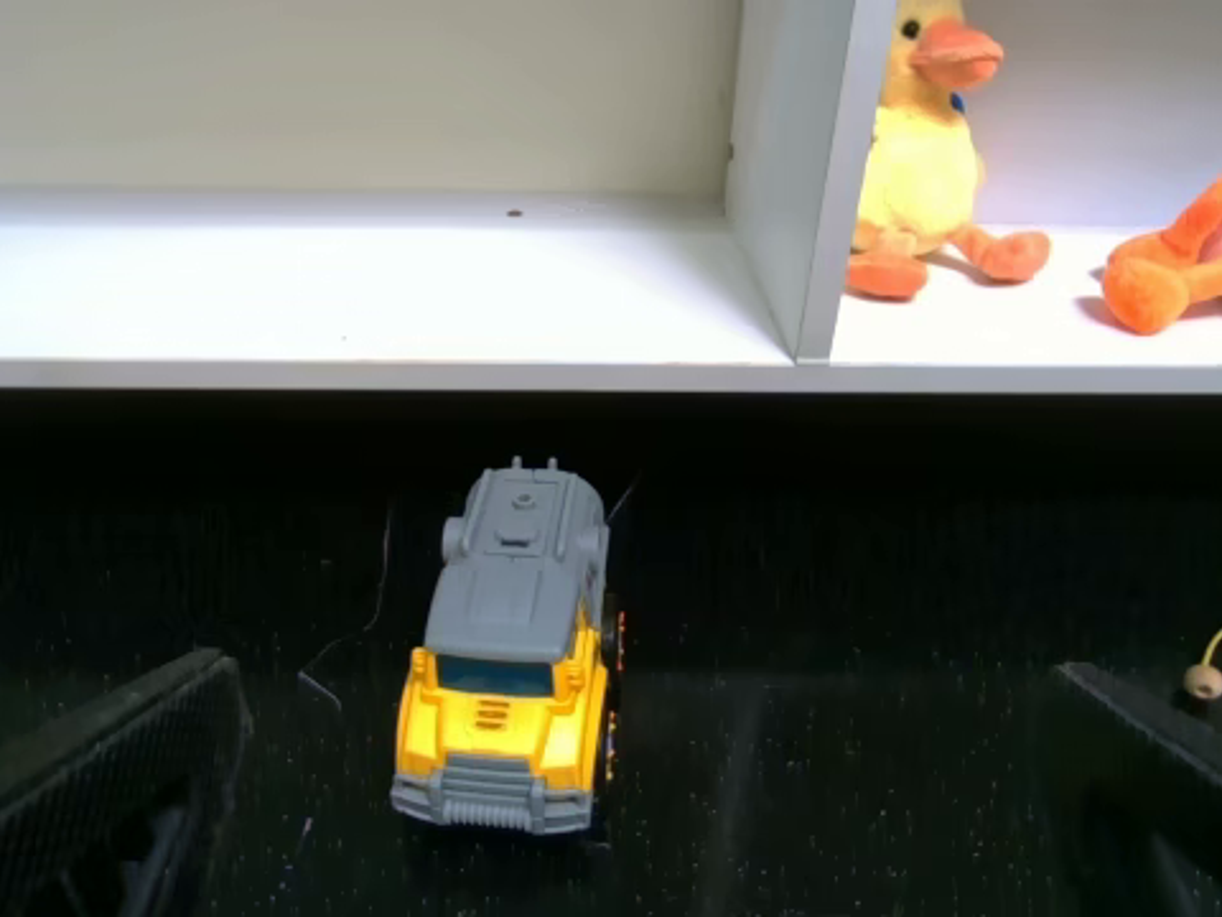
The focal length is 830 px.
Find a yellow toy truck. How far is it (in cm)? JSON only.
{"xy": [507, 722], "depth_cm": 22.1}
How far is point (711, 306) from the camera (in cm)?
33.4
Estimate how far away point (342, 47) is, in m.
0.413
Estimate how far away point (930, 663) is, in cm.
30.7
